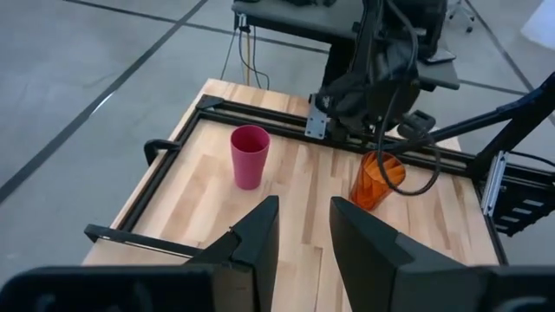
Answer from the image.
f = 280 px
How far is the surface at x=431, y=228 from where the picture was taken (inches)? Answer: 23.9 in
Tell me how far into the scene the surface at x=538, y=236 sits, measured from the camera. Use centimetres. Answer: 167.3 cm
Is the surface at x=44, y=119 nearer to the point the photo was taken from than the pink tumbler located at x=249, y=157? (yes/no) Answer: No
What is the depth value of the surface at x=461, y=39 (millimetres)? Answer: 3578 mm
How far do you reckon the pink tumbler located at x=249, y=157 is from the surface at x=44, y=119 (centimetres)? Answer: 201.0 cm
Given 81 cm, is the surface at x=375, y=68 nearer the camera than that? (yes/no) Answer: Yes
